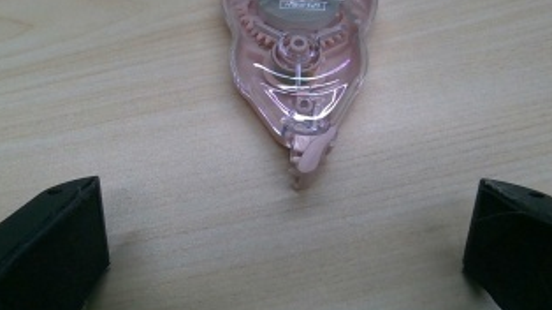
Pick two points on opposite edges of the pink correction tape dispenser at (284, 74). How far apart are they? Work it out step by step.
Actual span ≈ 3.9 cm
Edges: (232, 74), (364, 74)
Span in the image = 364 - 232 = 132 px
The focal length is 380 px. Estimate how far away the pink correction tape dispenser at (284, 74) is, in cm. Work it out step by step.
Depth = focal length · actual span / span in the image = 380 · 3.9 / 132 = 11.2 cm
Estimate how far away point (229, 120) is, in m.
0.118
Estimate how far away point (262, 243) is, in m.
0.101
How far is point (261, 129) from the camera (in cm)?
11.6
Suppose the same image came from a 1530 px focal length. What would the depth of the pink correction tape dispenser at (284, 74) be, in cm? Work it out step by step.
Depth = focal length · actual span / span in the image = 1530 · 3.9 / 132 = 45.2 cm
